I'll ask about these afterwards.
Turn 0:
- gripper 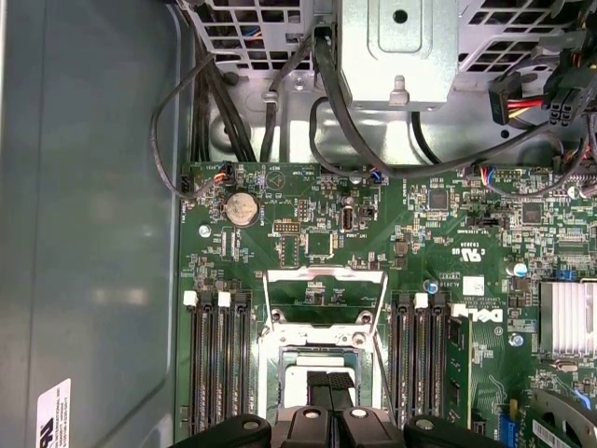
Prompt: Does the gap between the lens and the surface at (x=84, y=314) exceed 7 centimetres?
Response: Yes

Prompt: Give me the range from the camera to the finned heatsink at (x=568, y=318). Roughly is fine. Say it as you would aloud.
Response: Twenty-one centimetres

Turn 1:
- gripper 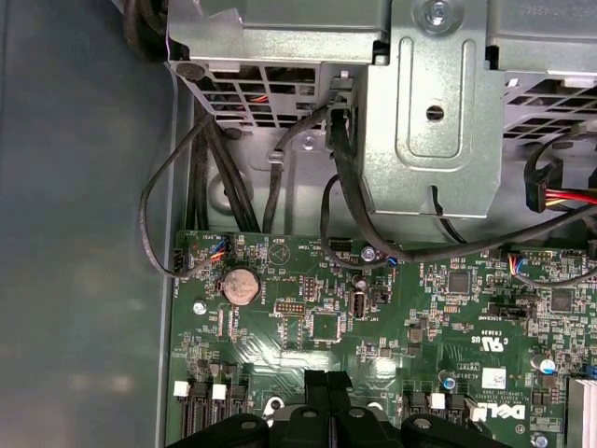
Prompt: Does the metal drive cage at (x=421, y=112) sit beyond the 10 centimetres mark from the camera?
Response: Yes

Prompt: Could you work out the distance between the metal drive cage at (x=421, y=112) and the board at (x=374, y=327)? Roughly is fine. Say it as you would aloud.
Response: Thirteen centimetres

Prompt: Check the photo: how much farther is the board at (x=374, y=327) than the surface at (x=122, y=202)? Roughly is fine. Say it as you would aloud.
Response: Five centimetres

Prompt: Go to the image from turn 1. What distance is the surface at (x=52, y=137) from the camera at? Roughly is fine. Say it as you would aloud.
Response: Eleven centimetres

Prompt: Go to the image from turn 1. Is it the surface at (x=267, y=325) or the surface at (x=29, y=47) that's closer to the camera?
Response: The surface at (x=29, y=47)

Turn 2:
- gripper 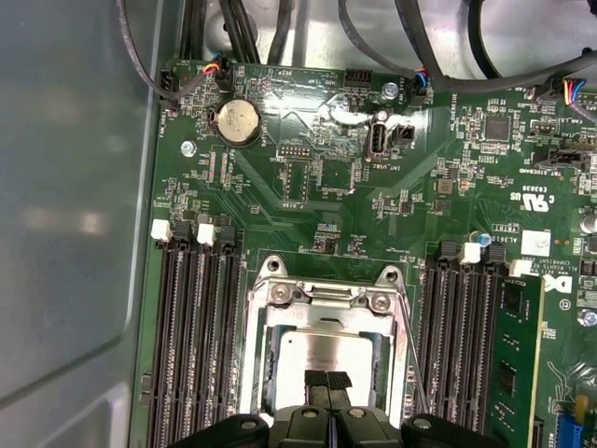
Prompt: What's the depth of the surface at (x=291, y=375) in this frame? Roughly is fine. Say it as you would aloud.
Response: Seventeen centimetres

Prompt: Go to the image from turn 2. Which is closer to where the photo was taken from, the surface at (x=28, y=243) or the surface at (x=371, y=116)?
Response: The surface at (x=28, y=243)

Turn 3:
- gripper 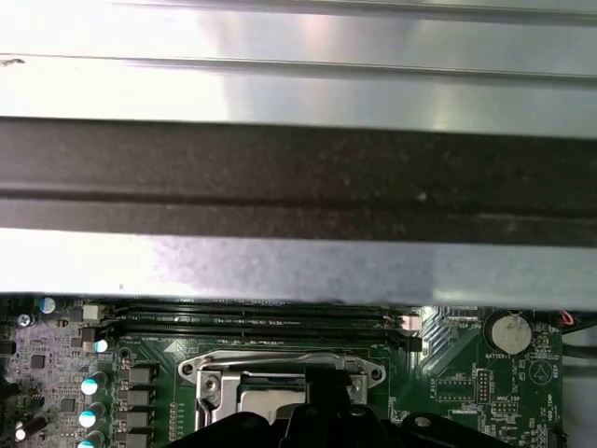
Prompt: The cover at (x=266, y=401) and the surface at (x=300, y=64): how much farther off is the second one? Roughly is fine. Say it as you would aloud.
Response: Five centimetres

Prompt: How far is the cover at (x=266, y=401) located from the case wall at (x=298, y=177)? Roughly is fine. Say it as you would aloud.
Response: Sixteen centimetres

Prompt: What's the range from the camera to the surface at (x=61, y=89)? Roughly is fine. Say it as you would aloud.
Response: Twenty-two centimetres

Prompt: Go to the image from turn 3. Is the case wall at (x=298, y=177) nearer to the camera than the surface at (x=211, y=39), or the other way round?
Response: The case wall at (x=298, y=177)

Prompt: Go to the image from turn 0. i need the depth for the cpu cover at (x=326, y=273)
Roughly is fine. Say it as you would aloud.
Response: Twenty-three centimetres

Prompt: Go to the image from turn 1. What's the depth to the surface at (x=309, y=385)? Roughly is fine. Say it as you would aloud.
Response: Thirteen centimetres

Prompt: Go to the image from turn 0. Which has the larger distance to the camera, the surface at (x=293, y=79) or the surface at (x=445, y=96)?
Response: The surface at (x=293, y=79)

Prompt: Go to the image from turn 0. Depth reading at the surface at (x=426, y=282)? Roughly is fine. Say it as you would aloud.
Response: Twenty-three centimetres

